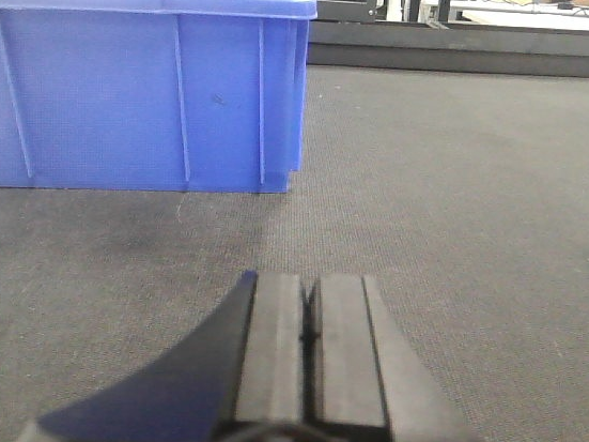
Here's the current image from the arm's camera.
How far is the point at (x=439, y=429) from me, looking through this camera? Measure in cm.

about 7.0 centimetres

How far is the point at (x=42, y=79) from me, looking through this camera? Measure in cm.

about 41.7 centimetres

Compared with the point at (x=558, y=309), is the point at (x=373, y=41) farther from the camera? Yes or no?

yes

